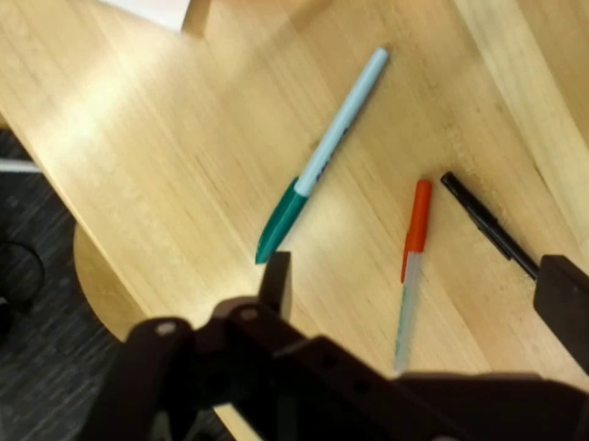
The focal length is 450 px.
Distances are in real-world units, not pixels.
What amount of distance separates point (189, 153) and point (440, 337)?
0.197m

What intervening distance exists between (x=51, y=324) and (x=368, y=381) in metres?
1.679

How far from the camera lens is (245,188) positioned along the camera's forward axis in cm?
28.5

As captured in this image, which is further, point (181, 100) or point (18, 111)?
point (18, 111)

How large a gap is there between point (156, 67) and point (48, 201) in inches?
51.54

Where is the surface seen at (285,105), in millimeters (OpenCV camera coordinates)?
(-5, -68, 266)

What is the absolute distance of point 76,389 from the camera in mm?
1581

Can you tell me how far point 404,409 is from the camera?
7.3 cm

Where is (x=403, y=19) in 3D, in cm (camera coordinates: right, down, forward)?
(5.9, -10.9, 24.1)

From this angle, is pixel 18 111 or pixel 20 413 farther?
pixel 20 413

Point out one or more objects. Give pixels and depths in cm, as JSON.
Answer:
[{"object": "green-capped pen", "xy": [334, 141], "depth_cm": 25.8}, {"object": "orange-red pen", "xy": [418, 221], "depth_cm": 25.6}, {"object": "black pen", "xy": [483, 217], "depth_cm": 25.0}]

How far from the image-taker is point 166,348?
100 millimetres

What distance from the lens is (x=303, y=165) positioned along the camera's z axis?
0.273m

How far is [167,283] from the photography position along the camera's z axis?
31.4 centimetres

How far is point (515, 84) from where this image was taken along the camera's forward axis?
0.777 feet

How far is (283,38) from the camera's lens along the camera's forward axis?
257 millimetres

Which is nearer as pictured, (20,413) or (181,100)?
(181,100)

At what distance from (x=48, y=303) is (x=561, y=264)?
5.386 feet
